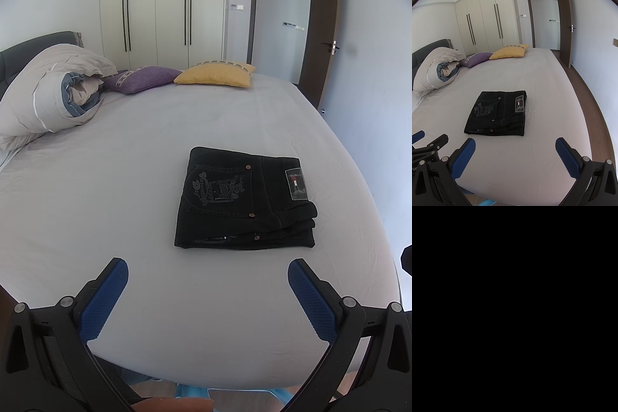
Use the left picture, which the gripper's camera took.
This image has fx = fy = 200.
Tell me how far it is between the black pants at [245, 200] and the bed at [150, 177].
approximately 22.6 centimeters
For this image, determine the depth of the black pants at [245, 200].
approximately 36.1 centimeters
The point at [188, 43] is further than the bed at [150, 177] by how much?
approximately 137.7 centimeters
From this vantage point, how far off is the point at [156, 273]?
approximately 29.5 centimeters
